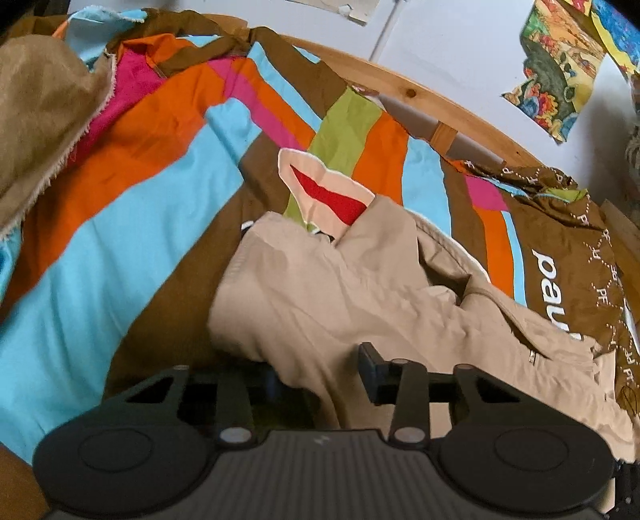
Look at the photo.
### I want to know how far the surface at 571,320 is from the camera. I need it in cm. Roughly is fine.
about 39 cm

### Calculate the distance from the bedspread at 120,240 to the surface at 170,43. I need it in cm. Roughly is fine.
about 30 cm

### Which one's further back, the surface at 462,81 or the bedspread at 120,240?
the surface at 462,81

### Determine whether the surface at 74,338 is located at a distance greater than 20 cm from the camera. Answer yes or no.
no

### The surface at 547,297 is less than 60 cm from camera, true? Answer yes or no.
yes

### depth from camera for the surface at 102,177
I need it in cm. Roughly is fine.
about 15 cm

